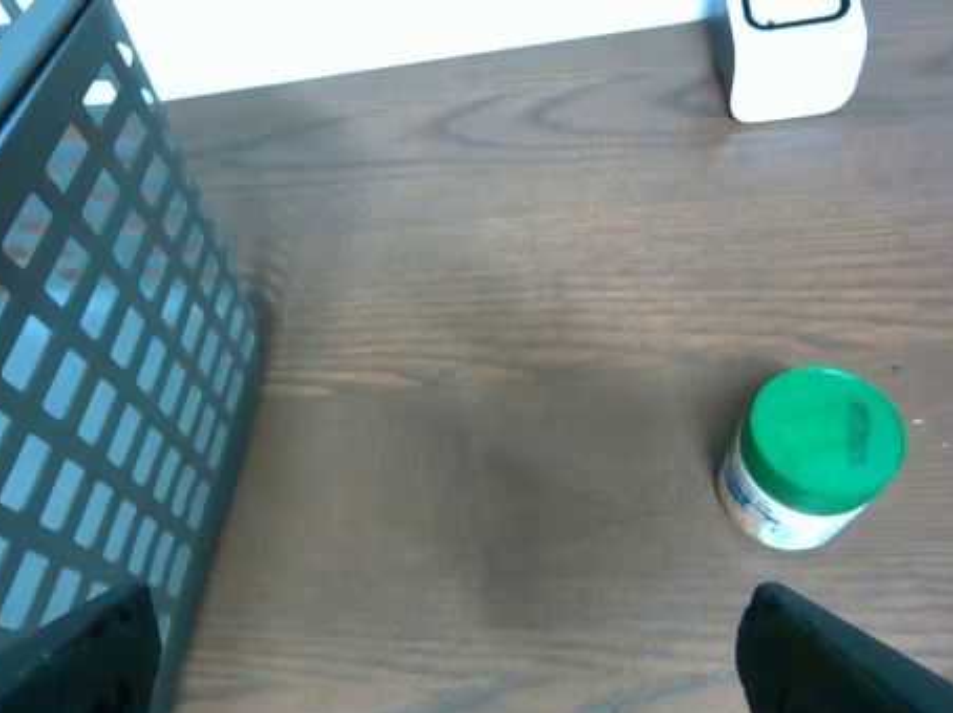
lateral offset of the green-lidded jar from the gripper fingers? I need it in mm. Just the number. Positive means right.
+162
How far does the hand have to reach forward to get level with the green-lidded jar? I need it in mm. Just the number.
180
